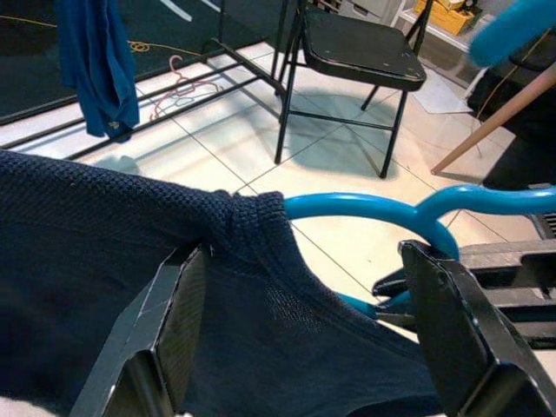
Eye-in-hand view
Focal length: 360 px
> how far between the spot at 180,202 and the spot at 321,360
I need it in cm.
About 9.1 centimetres, straight-line.
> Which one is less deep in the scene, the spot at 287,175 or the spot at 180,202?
The spot at 180,202, by the look of it.
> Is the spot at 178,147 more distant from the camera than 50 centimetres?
yes
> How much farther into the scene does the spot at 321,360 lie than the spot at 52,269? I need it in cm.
2.1 centimetres.
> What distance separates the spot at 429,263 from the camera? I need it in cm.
9.0 centimetres or so.
